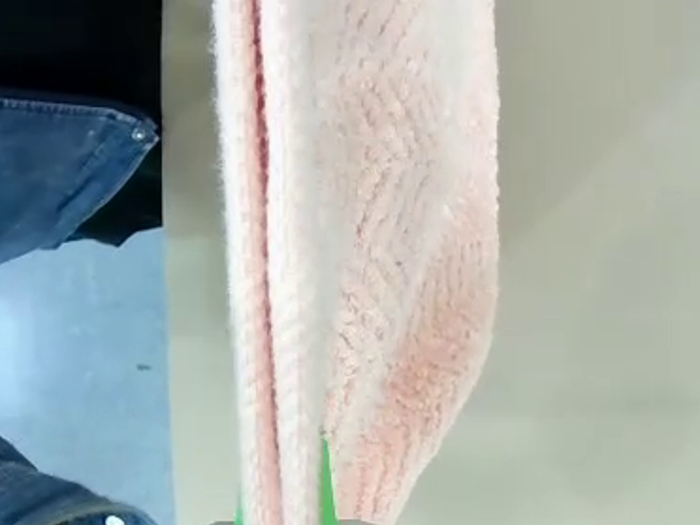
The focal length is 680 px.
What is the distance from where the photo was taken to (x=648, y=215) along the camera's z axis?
44.2cm

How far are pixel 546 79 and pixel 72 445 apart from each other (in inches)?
73.83

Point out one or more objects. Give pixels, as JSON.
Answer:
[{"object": "towel", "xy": [332, 213]}]

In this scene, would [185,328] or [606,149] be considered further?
[185,328]

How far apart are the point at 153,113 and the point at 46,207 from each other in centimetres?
13.0

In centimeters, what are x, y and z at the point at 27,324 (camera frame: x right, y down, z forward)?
(-95.4, 17.8, 186.1)

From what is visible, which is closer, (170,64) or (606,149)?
(606,149)

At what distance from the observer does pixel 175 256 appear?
57.3 centimetres

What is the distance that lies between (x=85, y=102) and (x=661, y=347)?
435mm

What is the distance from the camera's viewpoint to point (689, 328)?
1.460 ft

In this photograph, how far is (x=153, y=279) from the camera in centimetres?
167.2

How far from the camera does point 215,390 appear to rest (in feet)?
1.92

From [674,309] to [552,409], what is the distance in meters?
0.12

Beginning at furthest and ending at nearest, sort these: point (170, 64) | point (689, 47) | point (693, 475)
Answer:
1. point (170, 64)
2. point (693, 475)
3. point (689, 47)

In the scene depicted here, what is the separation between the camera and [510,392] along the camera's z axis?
0.50 m

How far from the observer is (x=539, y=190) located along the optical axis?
18.30 inches

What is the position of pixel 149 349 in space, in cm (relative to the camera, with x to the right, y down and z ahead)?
(-52.1, 22.4, 171.6)

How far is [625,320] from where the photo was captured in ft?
1.51
